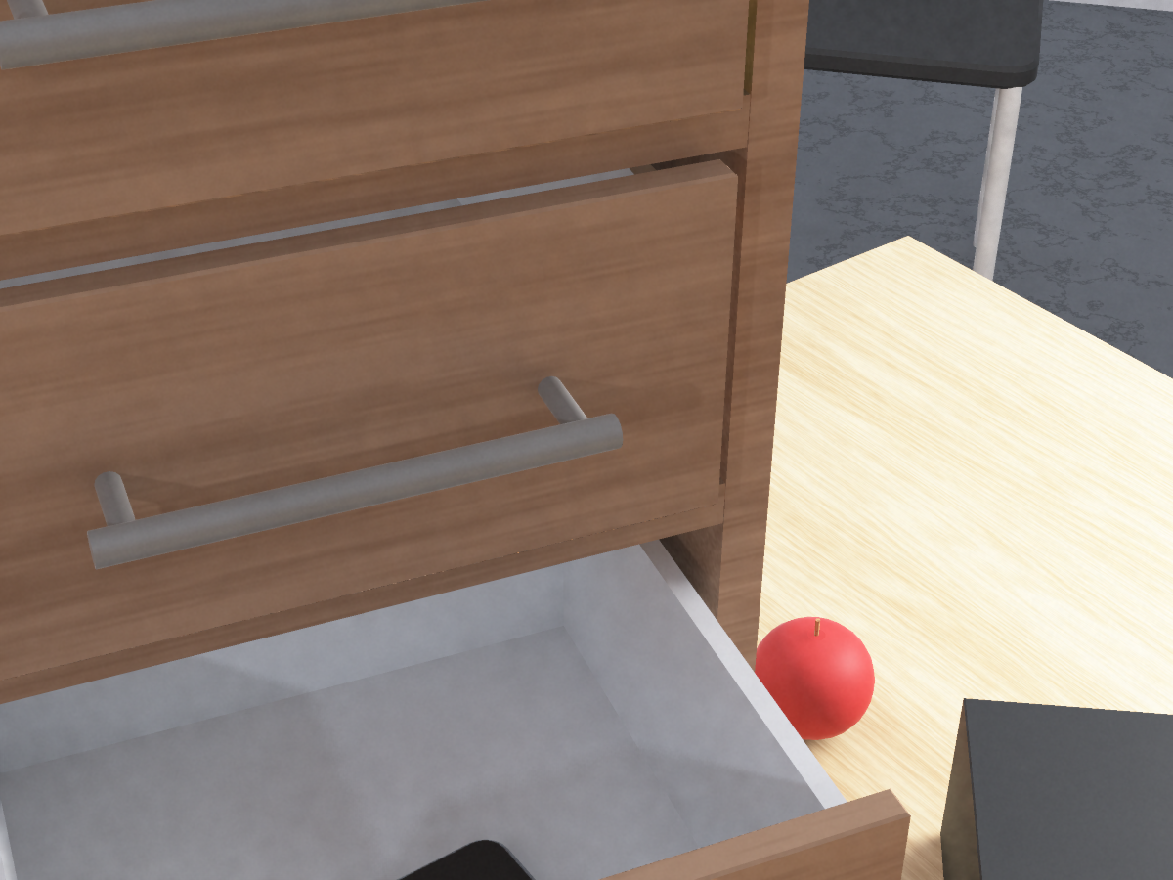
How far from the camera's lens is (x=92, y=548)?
0.498 m

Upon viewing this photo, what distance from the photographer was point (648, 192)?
547mm

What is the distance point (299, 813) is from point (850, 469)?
57.1cm

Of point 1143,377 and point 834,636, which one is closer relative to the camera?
point 834,636

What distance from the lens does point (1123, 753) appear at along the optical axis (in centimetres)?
84.1

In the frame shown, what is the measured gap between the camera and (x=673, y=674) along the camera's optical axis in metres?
0.679

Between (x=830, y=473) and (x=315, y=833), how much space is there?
1.855 ft

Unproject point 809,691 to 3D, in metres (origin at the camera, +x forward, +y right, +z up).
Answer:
(0.942, 0.116, -0.130)

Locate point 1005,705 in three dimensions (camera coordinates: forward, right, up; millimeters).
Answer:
(866, 200, -126)

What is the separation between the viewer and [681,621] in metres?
0.658

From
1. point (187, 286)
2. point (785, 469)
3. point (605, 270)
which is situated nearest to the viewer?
point (187, 286)

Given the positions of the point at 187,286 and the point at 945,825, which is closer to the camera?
the point at 187,286

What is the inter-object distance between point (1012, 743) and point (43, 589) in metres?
0.481

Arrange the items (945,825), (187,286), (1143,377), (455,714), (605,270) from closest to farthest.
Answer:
1. (187,286)
2. (605,270)
3. (455,714)
4. (945,825)
5. (1143,377)

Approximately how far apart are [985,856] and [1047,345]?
60.2cm

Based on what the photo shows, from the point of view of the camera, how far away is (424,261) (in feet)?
1.739

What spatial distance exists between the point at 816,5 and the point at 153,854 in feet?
6.374

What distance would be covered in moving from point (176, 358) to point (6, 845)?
22.3 cm

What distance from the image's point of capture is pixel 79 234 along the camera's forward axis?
1.630 ft

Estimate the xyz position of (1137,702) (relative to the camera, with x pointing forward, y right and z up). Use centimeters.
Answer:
(100.6, 30.5, -14.5)

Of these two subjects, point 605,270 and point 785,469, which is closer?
point 605,270

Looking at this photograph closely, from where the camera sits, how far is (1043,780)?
826 mm

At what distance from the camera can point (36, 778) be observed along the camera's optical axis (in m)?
0.720
